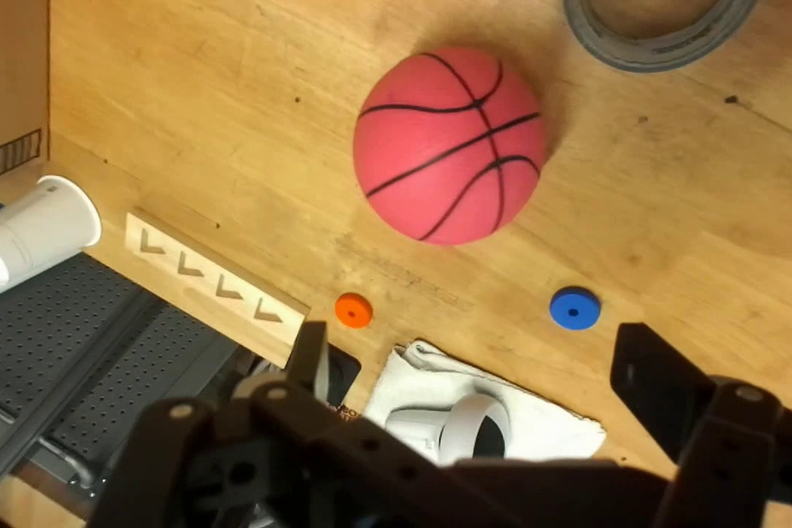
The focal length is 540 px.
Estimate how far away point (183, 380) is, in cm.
110.7
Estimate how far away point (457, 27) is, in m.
0.36
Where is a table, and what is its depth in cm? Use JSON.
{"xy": [691, 235], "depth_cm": 37.4}
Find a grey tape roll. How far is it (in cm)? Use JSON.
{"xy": [640, 57], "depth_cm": 28.6}
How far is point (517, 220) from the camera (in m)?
0.42
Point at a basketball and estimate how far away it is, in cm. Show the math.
Position in the image: (449, 147)
Edges: (369, 93), (528, 198)
Span in the image = √((528 − 369)² + (198 − 93)²) = 191 px
Real span ≈ 11.2 cm
Distance from the camera = focal length × real span / span in the image = 540 × 11.2 / 191 = 31.7 cm
